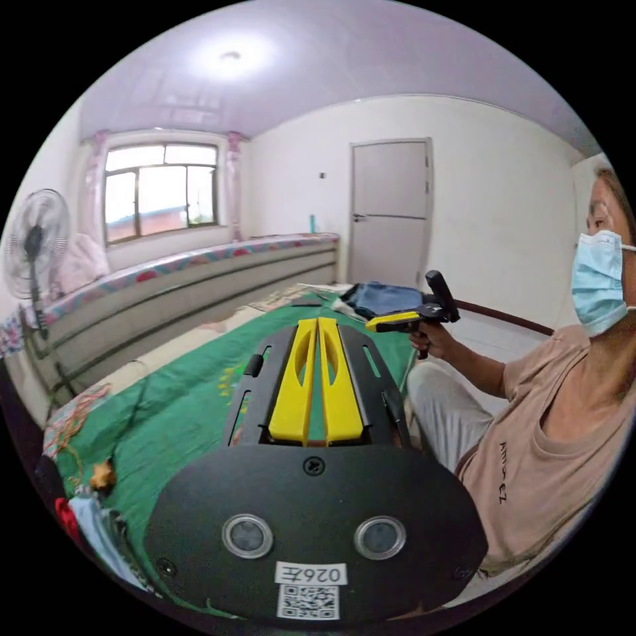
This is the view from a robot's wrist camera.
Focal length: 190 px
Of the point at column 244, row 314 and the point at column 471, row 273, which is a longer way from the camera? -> The point at column 471, row 273
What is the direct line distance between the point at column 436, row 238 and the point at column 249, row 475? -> 2.92 m
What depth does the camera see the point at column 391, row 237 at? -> 2.51 m
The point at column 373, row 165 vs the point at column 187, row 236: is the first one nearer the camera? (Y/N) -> Y
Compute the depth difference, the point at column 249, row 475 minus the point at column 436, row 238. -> -2.08 m
